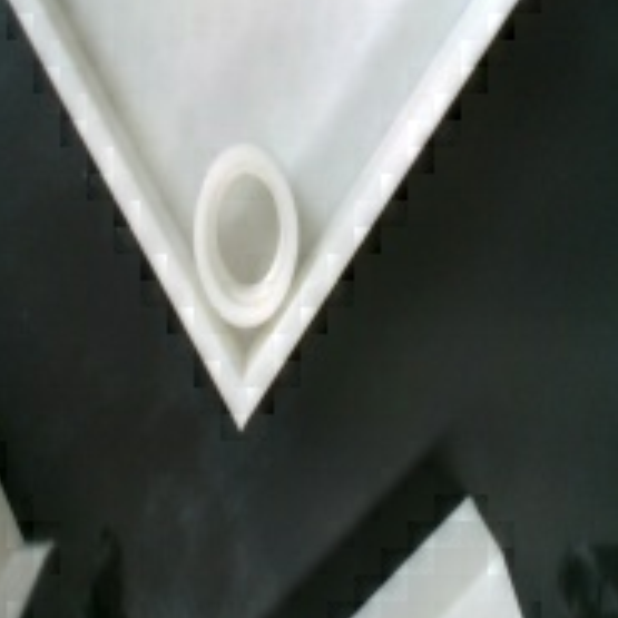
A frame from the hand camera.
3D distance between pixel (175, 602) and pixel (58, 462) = 0.052 metres
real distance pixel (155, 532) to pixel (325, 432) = 0.068 metres
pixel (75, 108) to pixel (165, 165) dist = 0.034 metres
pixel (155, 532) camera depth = 0.200 metres
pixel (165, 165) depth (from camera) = 0.182 metres
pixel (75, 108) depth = 0.153 metres
